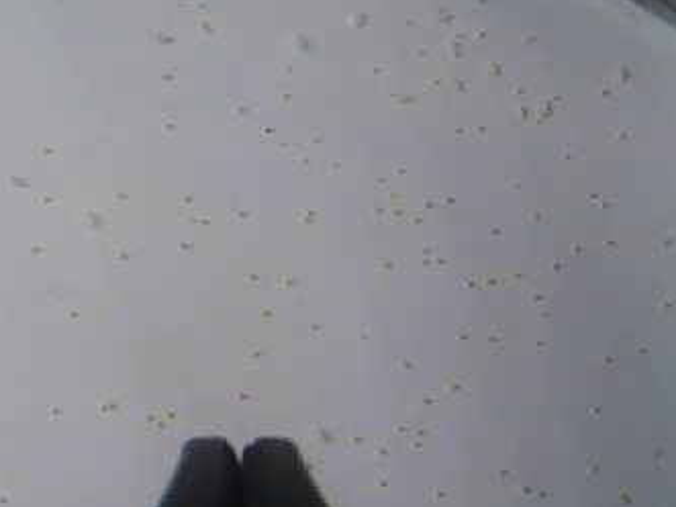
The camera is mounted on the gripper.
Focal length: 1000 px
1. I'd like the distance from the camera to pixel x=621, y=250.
322 millimetres.
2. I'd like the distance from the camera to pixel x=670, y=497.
319 millimetres.
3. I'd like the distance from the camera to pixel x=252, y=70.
299 millimetres.
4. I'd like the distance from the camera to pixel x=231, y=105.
296 millimetres.
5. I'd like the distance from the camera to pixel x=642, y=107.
328 millimetres.
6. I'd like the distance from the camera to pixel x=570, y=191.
320 millimetres.
